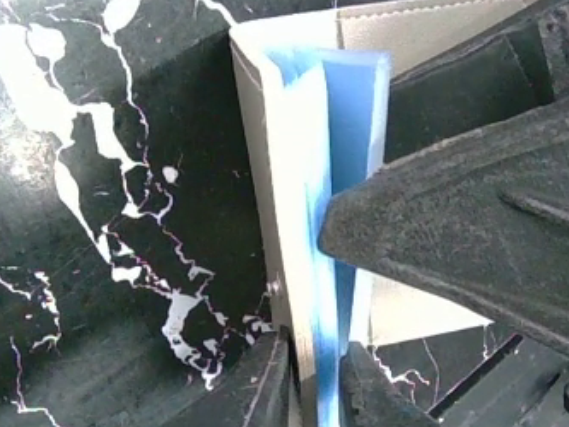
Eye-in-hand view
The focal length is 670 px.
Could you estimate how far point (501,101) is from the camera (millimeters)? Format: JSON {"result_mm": 166}
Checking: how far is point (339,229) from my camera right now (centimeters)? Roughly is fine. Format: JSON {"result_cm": 13}
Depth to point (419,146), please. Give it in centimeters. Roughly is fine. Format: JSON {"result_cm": 17}
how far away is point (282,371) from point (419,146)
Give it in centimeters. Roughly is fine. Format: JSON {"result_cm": 8}
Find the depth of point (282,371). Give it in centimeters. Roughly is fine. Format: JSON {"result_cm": 13}
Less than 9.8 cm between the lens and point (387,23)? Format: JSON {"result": false}
